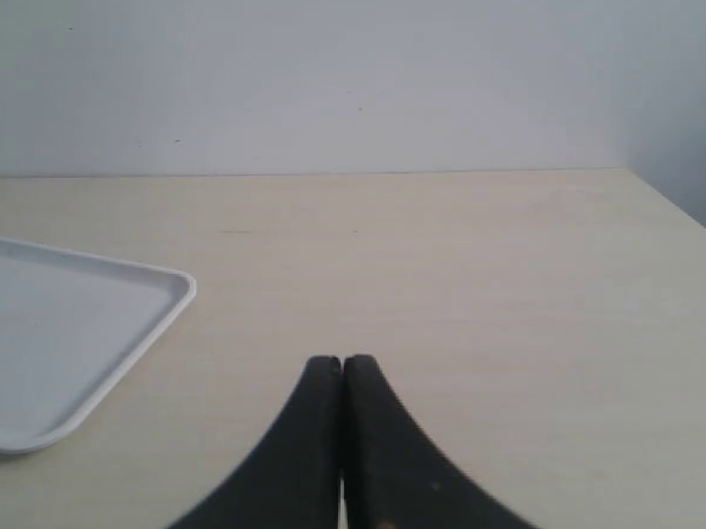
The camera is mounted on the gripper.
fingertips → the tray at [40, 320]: 39.2 centimetres
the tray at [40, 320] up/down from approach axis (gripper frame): 14.0 centimetres down
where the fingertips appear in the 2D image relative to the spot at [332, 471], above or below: above
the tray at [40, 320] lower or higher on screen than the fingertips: higher
